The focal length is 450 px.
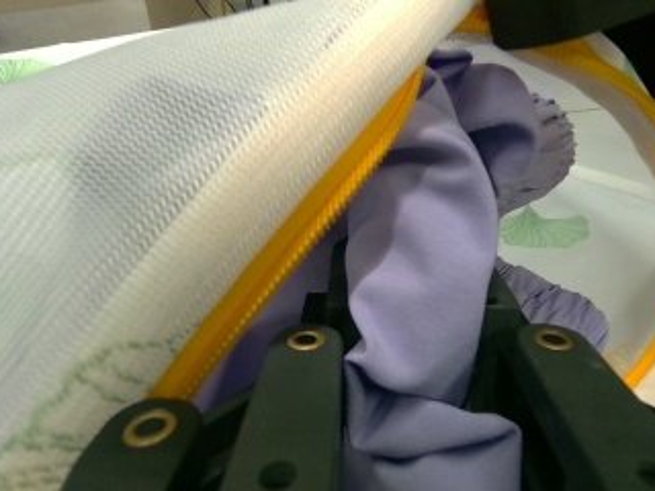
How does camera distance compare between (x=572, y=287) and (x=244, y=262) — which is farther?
(x=572, y=287)

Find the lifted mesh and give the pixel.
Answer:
(129, 205)

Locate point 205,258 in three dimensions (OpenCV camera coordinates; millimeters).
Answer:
(-22, 2, 82)

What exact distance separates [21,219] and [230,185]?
0.133ft

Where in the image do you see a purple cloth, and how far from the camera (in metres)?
(477, 123), 0.090 metres

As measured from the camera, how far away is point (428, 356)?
0.232 feet

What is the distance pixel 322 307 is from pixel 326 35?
0.052 m

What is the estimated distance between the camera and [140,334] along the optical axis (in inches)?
3.26

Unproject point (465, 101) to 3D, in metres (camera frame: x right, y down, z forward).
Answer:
(0.029, -0.030, 0.091)

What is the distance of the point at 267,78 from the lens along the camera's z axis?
0.266ft

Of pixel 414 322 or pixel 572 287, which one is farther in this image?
pixel 572 287

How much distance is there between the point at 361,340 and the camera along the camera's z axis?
75 millimetres

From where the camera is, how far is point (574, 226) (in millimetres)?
226

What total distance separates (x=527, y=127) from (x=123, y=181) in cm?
8.0

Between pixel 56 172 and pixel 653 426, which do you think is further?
pixel 56 172

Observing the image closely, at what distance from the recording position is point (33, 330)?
0.085 metres

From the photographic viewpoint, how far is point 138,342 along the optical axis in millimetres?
83

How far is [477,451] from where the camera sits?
0.065m

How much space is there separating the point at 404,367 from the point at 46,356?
64mm
